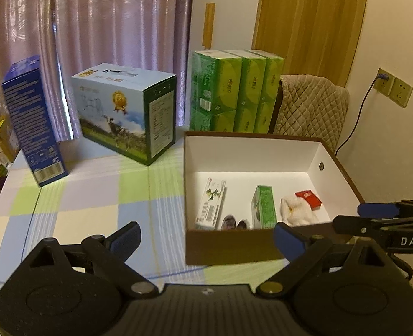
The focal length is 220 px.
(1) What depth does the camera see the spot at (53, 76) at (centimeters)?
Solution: 104.6cm.
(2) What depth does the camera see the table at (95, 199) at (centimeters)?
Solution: 44.3cm.
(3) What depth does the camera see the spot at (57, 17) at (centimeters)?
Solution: 82.5cm.
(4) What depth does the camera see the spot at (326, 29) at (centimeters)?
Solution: 59.2cm.
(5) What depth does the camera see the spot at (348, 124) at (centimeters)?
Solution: 82.6cm.
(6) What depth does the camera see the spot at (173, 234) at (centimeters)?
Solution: 40.6cm.
